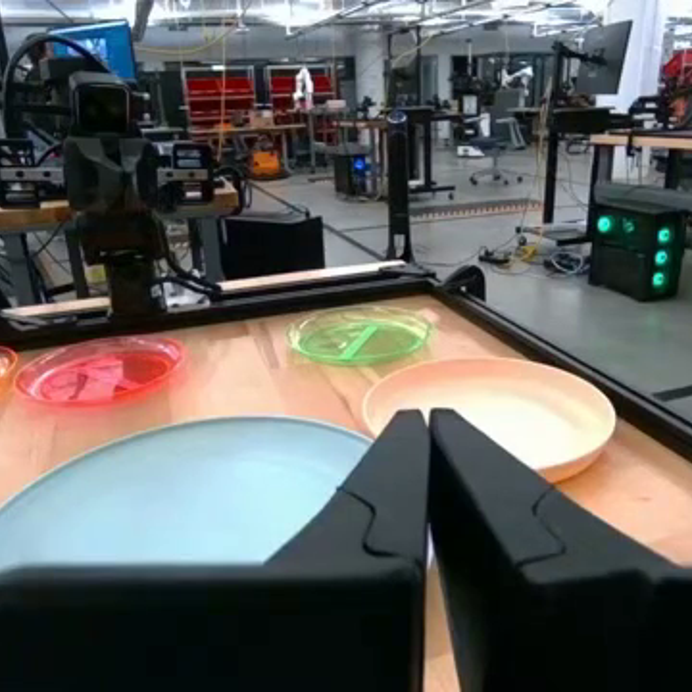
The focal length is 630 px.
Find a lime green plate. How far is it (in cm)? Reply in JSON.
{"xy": [368, 335], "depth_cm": 68.4}
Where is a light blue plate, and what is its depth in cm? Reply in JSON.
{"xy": [197, 493], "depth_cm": 40.2}
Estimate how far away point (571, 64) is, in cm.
375.9
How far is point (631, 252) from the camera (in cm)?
343.8
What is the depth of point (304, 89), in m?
5.008
